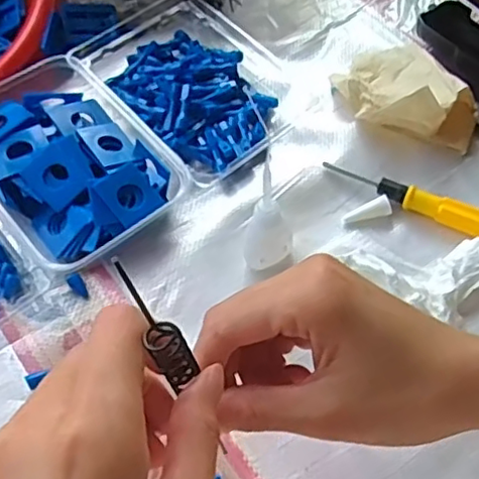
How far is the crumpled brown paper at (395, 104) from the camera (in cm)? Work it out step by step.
Endpoints: (329, 76), (475, 124)
Physical size ~ 11.8 cm
Size in the image = sqrt((475 - 329)**2 + (124 - 76)**2) = 154 px
Focal length ~ 630 px
Depth = focal length * physical size / size in the image = 630 * 11.8 / 154 = 48.3 cm
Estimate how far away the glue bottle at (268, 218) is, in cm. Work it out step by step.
Endpoints: (269, 150), (261, 271)
Physical size ~ 7.6 cm
Size in the image = sqrt((269 - 261)**2 + (271 - 150)**2) = 121 px
Depth = focal length * physical size / size in the image = 630 * 7.6 / 121 = 39.6 cm
